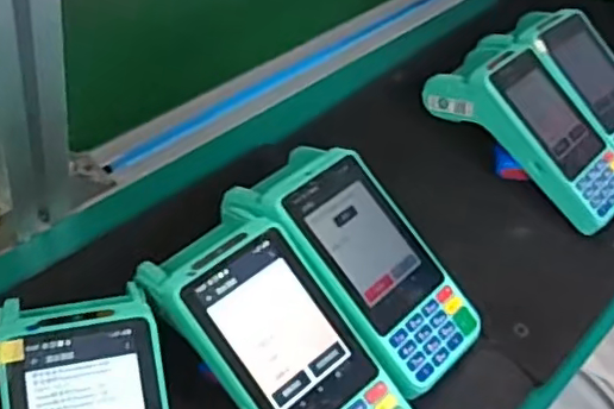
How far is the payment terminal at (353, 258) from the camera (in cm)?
42.7
